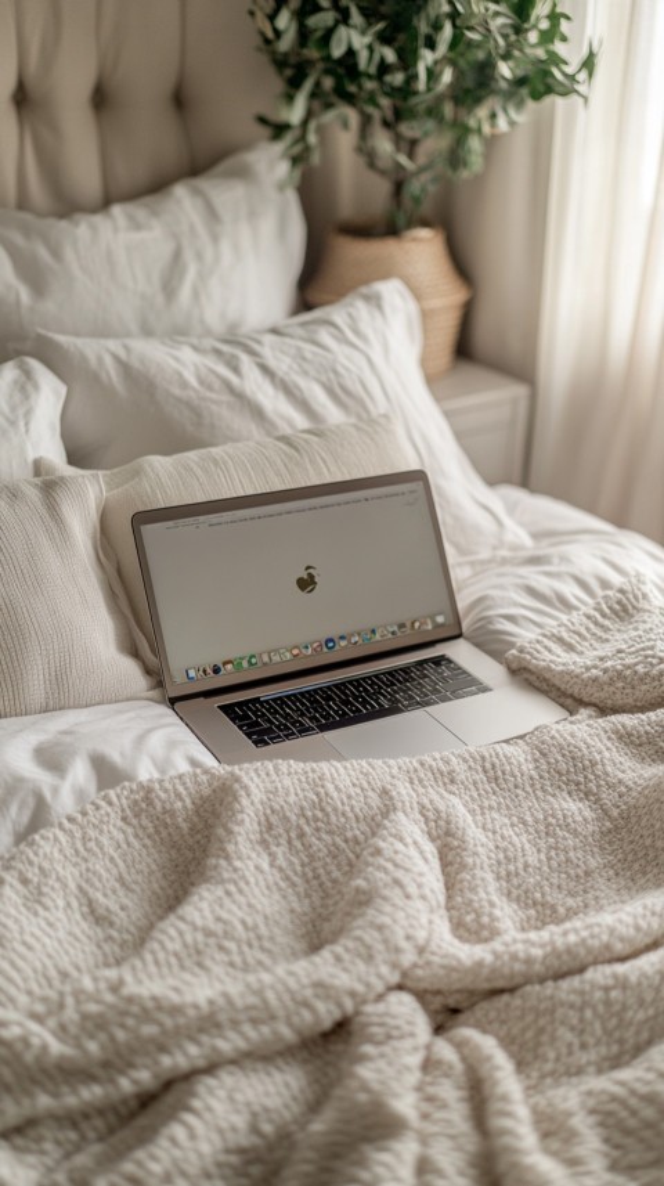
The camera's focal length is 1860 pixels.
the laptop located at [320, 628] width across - 0.33 m
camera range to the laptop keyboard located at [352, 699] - 2.02 m
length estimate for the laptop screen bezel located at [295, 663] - 0.33 m
